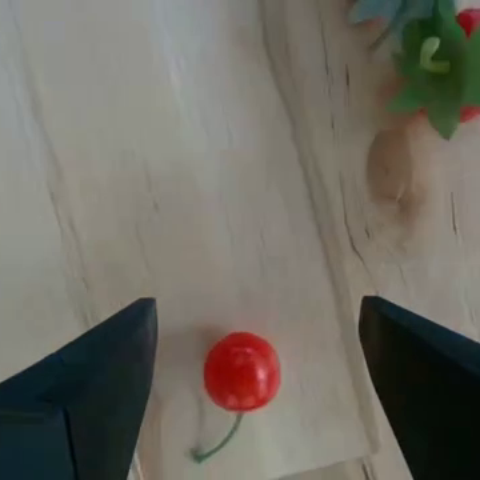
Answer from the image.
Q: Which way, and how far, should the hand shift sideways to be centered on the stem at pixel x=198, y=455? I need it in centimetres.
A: Left: 2.0 cm
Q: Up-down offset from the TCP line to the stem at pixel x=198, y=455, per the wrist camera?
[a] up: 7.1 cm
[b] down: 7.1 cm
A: b
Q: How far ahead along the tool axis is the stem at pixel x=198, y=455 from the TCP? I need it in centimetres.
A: 2.3 cm
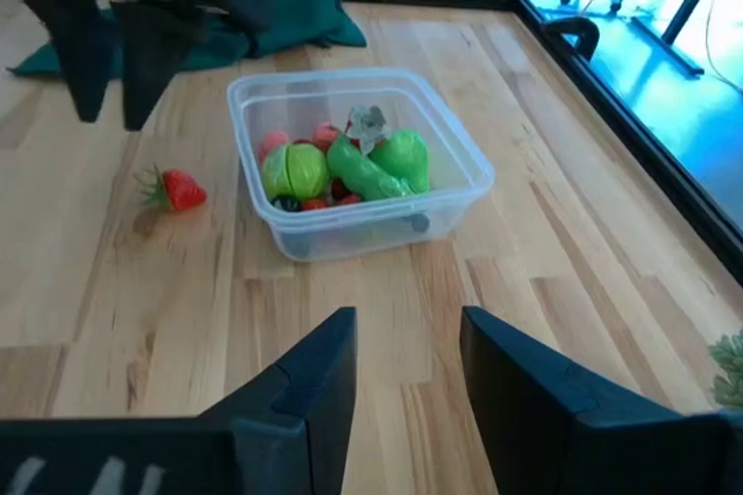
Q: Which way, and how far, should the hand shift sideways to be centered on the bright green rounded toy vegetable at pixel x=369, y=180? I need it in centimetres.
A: Left: 1.4 cm
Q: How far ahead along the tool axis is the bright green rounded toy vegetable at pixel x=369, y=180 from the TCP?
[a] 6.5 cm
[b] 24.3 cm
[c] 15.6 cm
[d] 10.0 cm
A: b
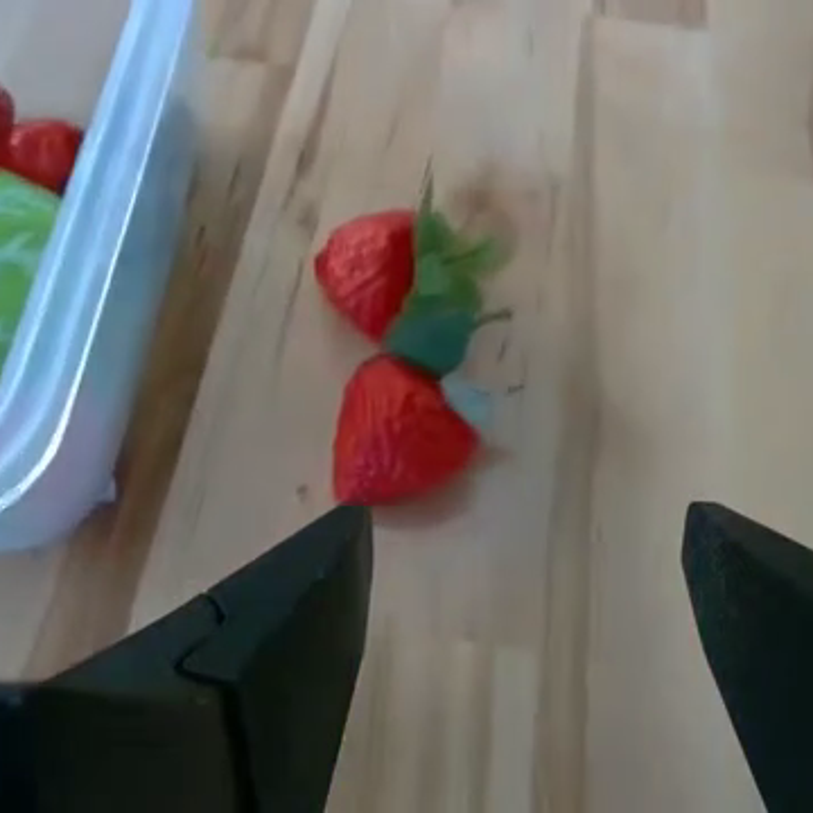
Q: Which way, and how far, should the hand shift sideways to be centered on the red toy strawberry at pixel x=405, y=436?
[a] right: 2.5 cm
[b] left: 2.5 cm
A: b
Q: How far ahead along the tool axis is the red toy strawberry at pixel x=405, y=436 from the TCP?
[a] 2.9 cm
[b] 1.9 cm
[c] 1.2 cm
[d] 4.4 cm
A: d
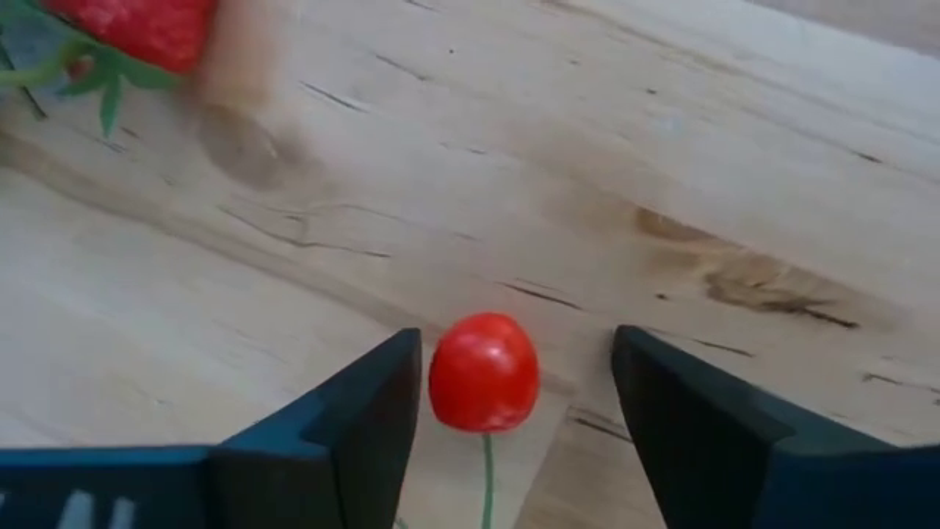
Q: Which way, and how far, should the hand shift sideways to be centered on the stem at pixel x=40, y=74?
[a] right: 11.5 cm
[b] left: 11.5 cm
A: b
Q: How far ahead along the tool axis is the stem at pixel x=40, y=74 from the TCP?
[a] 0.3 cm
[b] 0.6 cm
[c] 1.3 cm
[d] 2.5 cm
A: d
